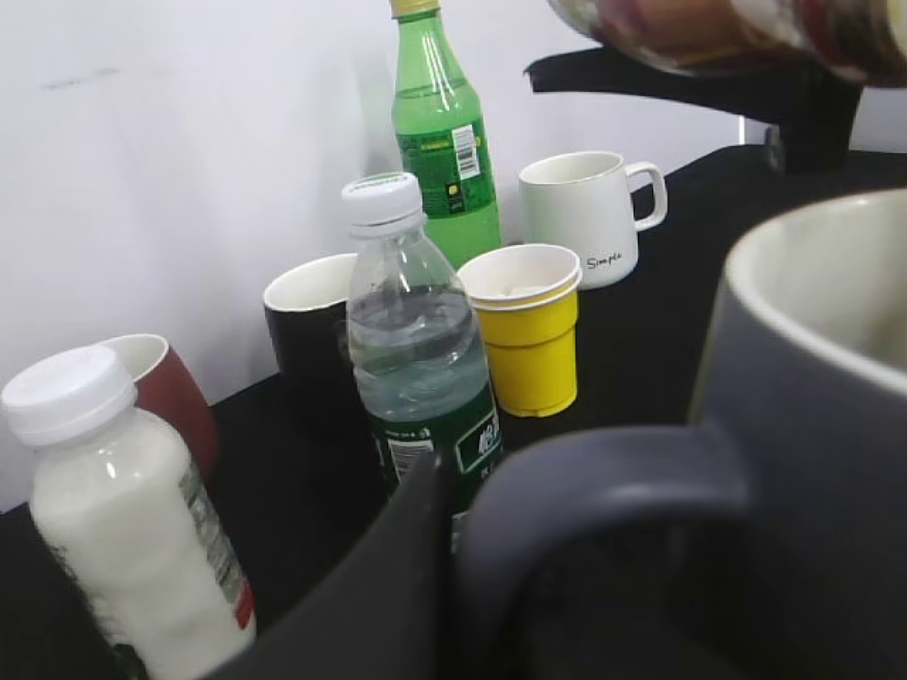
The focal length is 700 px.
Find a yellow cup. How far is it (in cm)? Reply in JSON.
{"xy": [526, 327], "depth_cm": 37.6}
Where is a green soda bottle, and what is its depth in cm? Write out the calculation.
Pixel: (442, 142)
Edges: (398, 140), (483, 118)
Size in pixels = √((483 - 398)² + (140 - 118)²) = 88 px
True size ≈ 5.9 cm
Depth = focal length · true size / size in pixels = 700 · 5.9 / 88 = 46.9 cm
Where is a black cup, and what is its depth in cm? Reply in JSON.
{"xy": [308, 333], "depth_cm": 39.8}
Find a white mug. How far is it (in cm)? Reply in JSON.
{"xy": [583, 214], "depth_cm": 53.4}
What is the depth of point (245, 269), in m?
0.493
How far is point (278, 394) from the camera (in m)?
0.486
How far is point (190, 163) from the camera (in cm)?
45.3
